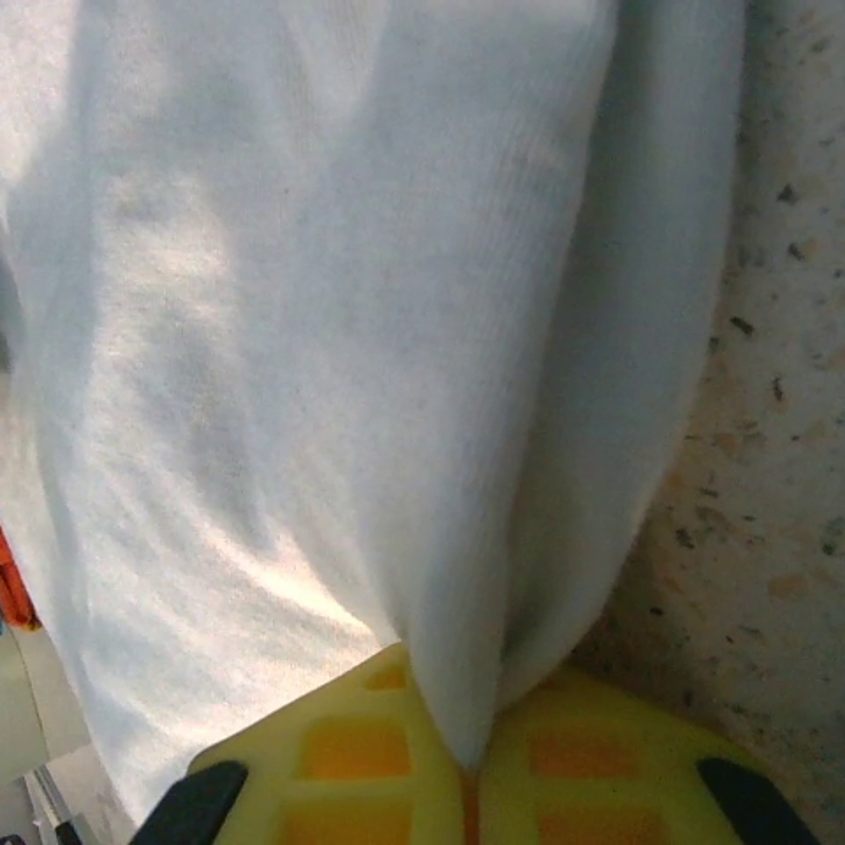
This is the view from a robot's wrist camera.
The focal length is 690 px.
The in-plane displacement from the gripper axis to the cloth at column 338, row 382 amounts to 1.7 centimeters left and 3.7 centimeters up.
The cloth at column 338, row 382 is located 4.4 centimeters from the end effector's fingertips.
